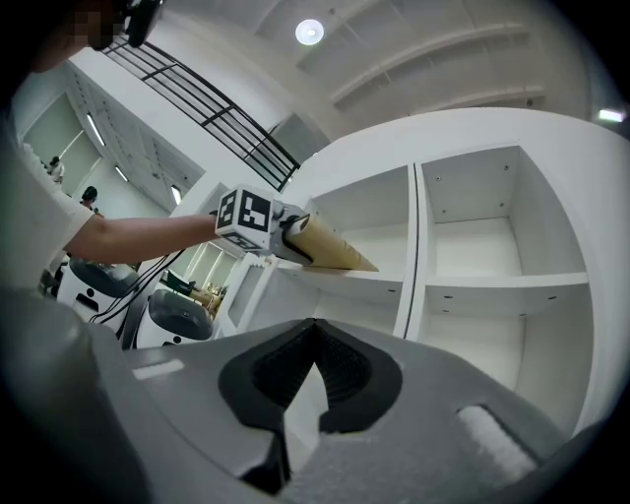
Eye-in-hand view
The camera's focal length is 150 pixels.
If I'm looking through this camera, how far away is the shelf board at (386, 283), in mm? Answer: 238 mm.
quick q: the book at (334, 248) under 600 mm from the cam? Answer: Yep.
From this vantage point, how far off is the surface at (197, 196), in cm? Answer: 134.4 cm.
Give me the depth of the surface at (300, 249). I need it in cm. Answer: 28.5 cm.
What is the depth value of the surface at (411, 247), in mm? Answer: 221 mm.
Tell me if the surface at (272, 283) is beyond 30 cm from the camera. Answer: Yep.
